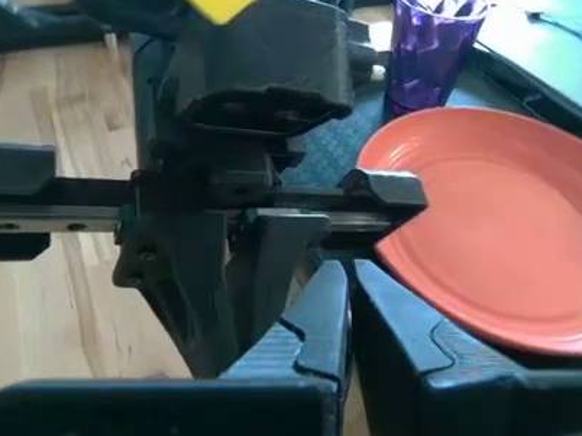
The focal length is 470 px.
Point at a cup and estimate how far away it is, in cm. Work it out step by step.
Location: (423, 77)
Edges: (392, 46), (467, 54)
Size in pixels = sqrt((467 - 392)**2 + (54 - 46)**2) = 75 px
Physical size ~ 7.3 cm
Distance = focal length * physical size / size in pixels = 470 * 7.3 / 75 = 45.7 cm
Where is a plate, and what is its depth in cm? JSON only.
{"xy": [539, 251], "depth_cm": 37.2}
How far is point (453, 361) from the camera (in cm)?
6.3
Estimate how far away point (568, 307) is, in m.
0.334
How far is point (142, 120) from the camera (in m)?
0.175
